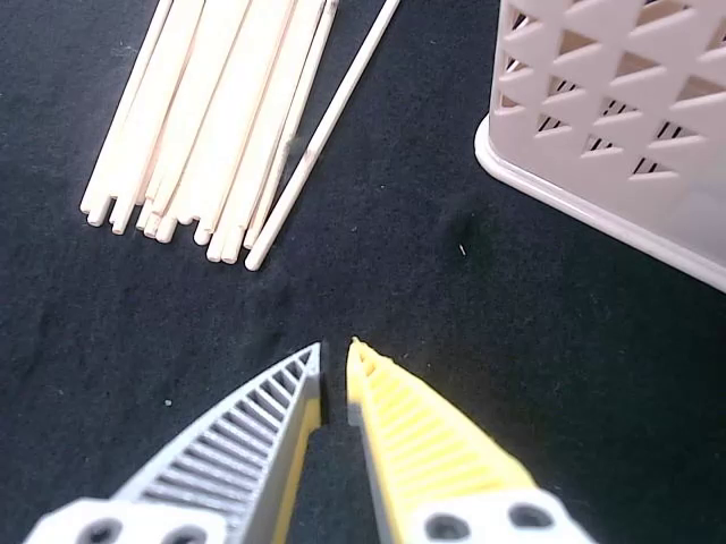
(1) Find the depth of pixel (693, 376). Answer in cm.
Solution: Maybe 15.5 cm.
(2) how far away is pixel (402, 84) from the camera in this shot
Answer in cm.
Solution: Somewhere near 21.2 cm.
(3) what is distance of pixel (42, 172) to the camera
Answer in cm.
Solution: That's 22.2 cm.
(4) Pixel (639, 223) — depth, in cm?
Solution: 17.1 cm, roughly.
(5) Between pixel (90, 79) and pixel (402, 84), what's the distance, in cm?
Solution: About 14.4 cm, straight-line.
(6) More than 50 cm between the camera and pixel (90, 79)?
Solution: no
